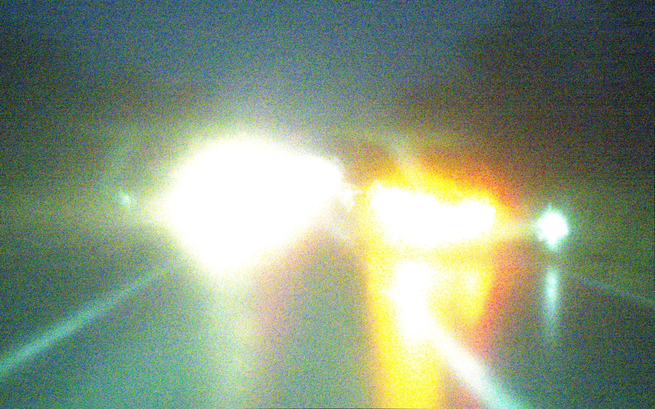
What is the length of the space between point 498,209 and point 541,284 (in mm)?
3008

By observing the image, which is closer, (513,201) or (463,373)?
(463,373)

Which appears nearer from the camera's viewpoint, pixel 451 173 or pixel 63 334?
pixel 63 334

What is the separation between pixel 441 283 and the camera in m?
24.8

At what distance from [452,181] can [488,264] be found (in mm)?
1912

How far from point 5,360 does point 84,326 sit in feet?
9.98

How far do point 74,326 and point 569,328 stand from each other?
1667cm

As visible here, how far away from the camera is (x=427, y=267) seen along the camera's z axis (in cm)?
2488

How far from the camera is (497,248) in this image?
24921 millimetres

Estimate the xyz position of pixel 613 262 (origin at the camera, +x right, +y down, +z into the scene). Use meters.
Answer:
(6.50, 1.39, 26.37)

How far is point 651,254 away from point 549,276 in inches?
93.4

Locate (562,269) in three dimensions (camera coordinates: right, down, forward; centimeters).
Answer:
(543, 157, 2678)

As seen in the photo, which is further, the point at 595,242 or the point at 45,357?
the point at 595,242

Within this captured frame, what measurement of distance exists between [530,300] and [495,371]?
59.5 feet

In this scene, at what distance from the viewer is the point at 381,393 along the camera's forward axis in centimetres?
847

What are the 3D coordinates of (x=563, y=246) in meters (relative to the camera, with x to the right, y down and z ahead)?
(5.45, 1.04, 26.78)

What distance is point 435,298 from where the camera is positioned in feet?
81.8

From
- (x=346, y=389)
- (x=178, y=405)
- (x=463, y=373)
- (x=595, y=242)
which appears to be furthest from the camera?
(x=595, y=242)

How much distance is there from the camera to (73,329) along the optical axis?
12.1 meters

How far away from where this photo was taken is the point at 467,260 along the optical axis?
81.6 ft

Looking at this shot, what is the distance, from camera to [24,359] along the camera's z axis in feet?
33.5

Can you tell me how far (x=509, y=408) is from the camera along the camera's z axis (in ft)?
26.6

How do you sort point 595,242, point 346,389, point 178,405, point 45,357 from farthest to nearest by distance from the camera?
point 595,242, point 45,357, point 346,389, point 178,405
